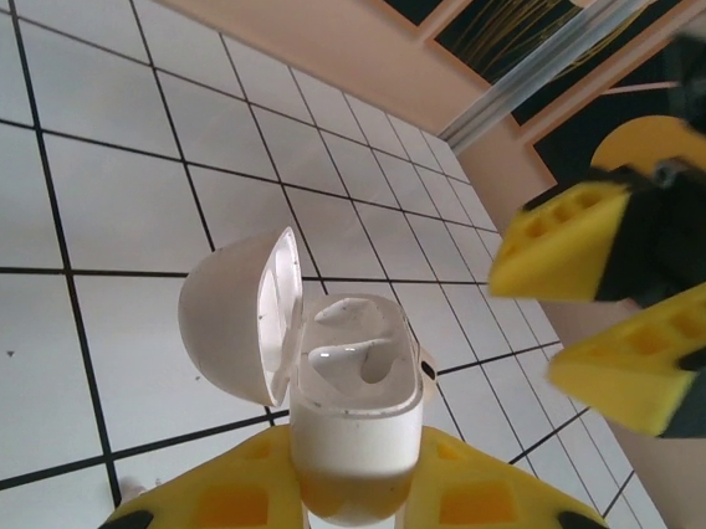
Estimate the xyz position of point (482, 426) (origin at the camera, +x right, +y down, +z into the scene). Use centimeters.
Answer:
(12.4, 15.5, 46.7)

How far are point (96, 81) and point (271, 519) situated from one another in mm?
372

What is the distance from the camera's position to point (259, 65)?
0.539 meters

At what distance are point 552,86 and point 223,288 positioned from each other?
920mm

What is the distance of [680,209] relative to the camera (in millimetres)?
200

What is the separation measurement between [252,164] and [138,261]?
0.168 m

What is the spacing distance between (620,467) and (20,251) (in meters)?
0.728

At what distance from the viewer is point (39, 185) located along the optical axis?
10.66 inches

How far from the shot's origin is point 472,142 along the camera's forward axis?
0.936 m

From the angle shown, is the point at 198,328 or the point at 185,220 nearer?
the point at 198,328

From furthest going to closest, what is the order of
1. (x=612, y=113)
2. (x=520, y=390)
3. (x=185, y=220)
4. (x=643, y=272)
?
(x=612, y=113) > (x=520, y=390) > (x=185, y=220) > (x=643, y=272)

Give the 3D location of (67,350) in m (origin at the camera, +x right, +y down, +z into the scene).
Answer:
(-0.140, 0.042, 0.234)

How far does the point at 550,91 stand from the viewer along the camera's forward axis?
0.862 meters

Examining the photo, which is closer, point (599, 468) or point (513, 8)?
point (599, 468)

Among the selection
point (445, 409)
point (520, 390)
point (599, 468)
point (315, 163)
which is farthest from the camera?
point (599, 468)

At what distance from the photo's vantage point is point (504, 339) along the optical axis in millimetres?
612

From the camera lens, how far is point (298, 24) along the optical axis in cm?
60.2

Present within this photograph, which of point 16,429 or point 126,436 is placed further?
point 126,436

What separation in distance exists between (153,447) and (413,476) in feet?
0.679

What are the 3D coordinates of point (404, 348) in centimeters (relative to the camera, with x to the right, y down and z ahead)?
(0.9, 1.4, 8.2)

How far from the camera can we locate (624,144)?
78.8 cm

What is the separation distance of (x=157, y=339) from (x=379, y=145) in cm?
46.1

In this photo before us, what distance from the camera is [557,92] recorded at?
0.854 metres
